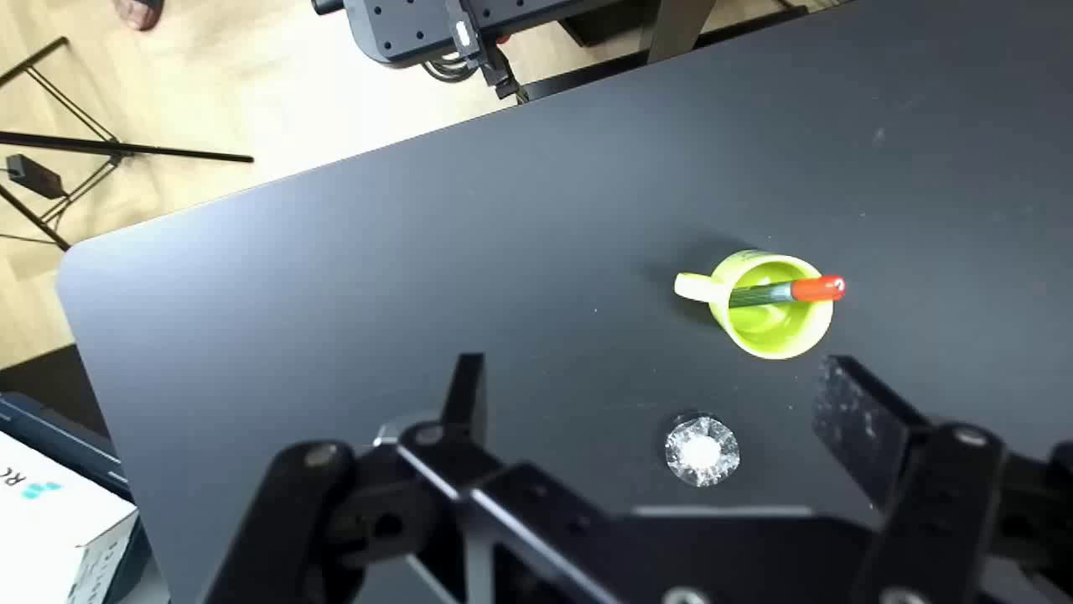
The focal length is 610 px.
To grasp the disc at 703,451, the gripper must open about 7.3 cm.
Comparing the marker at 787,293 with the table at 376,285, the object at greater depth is the table.
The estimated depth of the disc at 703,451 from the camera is 61.2 cm.
